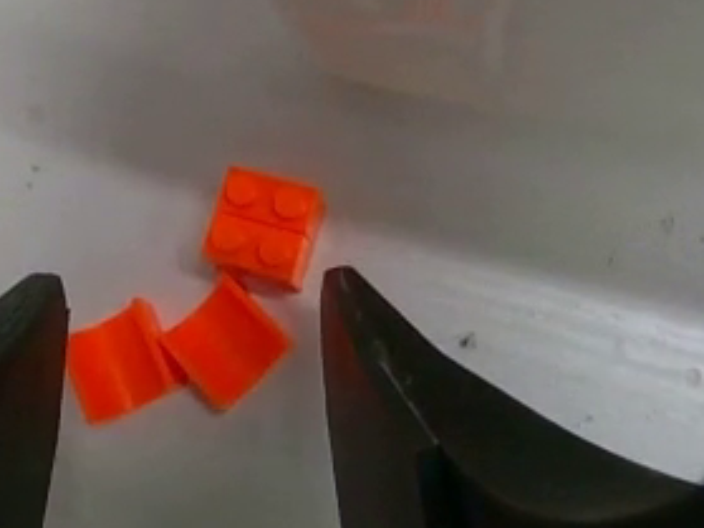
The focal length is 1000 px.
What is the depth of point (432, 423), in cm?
8.7
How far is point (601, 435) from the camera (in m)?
0.154
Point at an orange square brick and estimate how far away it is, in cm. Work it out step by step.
Position in the image: (263, 226)
Edges: (247, 282), (277, 177)
Size in the image = √((277 - 247)² + (282 - 177)²) = 109 px
Real size ≈ 1.8 cm
Depth = focal length × real size / size in the image = 1000 × 1.8 / 109 = 16.5 cm
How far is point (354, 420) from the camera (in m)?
0.115
